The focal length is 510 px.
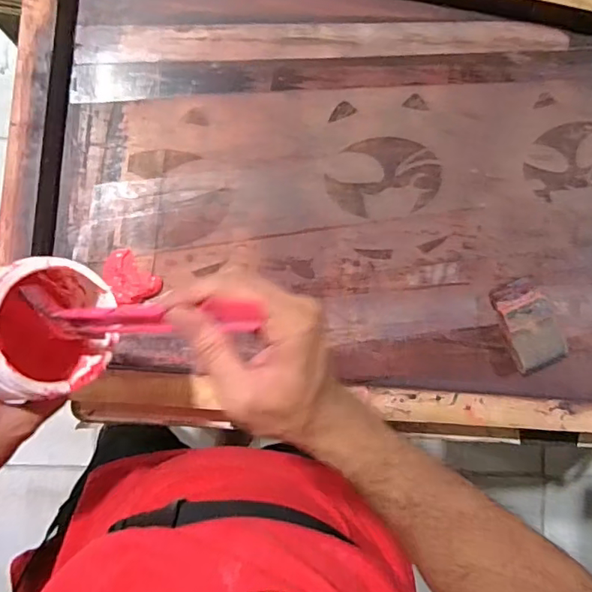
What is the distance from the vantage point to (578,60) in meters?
0.674

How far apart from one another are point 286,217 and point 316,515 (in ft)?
1.149

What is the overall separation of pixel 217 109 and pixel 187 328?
0.404 m

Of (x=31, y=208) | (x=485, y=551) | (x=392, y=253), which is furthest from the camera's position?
(x=392, y=253)

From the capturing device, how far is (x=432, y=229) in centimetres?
63.9

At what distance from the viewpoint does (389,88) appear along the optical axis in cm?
64.5

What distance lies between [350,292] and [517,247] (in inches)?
9.09

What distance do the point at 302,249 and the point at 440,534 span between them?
37.7cm

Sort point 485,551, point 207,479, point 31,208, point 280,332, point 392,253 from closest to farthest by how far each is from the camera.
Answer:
point 280,332 → point 485,551 → point 207,479 → point 31,208 → point 392,253

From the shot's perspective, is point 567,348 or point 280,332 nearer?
point 280,332

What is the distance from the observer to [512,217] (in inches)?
25.89

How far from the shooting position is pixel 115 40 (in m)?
0.607

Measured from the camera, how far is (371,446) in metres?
0.318

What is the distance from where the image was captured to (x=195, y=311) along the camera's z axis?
29.2cm

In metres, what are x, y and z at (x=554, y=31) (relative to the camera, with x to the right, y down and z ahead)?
(0.346, -0.353, 0.660)

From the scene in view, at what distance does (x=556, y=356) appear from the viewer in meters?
0.637

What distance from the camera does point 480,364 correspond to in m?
0.650

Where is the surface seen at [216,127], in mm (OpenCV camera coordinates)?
(-94, -204, 613)

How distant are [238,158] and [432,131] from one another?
0.826 ft

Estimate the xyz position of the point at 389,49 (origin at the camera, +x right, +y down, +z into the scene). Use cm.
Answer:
(12.2, -31.9, 64.6)

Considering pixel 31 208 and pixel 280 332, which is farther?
pixel 31 208

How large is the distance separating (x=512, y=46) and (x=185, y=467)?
2.138ft
